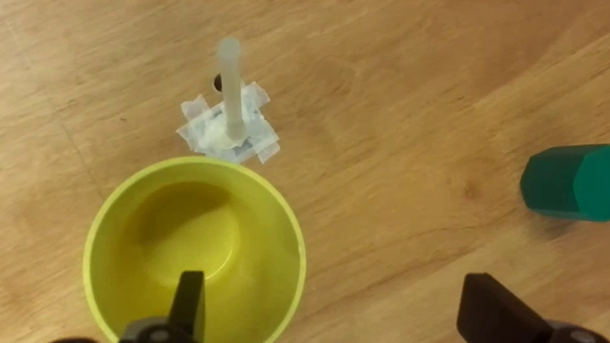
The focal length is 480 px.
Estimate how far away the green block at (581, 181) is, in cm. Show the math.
Physical span ≈ 3.8 cm
Edge pixels: (581, 145), (581, 220)
Span in the image = 220 - 145 = 75 px
Distance from the camera = focal length · physical span / span in the image = 480 · 3.8 / 75 = 24.3 cm
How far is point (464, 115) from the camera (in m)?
0.265
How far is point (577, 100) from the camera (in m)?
0.275
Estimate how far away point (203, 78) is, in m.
0.242
